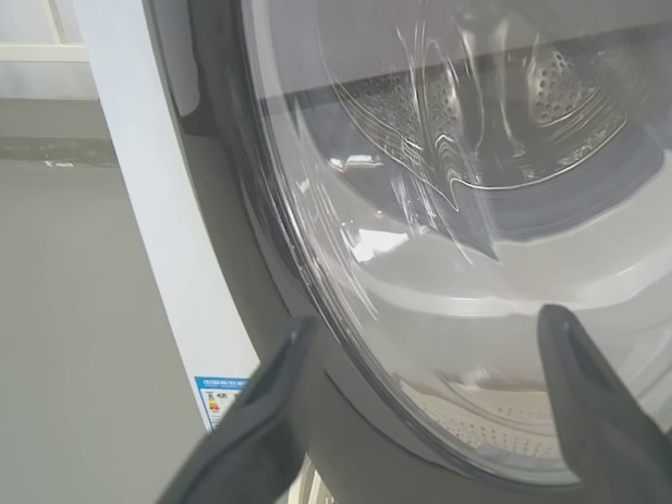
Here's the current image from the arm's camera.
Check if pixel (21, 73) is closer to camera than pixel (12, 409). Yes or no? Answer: no
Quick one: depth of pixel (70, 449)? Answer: roughly 69.1cm
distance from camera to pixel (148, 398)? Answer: roughly 73.9cm
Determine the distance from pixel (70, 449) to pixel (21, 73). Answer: roughly 88.5cm
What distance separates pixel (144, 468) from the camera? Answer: roughly 65.8cm
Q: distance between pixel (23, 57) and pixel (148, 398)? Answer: roughly 79.9cm
